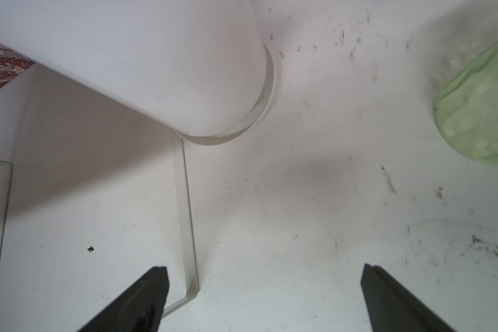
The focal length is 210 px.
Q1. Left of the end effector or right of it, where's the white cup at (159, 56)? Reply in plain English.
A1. To reach the white cup at (159, 56), the hand has to go left.

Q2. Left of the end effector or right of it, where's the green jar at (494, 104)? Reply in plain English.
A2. To reach the green jar at (494, 104), the hand has to go right.

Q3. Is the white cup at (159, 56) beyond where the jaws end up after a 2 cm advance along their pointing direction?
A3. Yes

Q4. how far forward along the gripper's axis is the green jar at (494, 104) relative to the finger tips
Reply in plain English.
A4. For the fingertips to be even with the green jar at (494, 104), the arm must advance 55 mm.

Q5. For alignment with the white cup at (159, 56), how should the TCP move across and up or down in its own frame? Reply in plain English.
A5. The alignment correction needed for the white cup at (159, 56) in the gripper's frame is 47 mm left and 85 mm up.

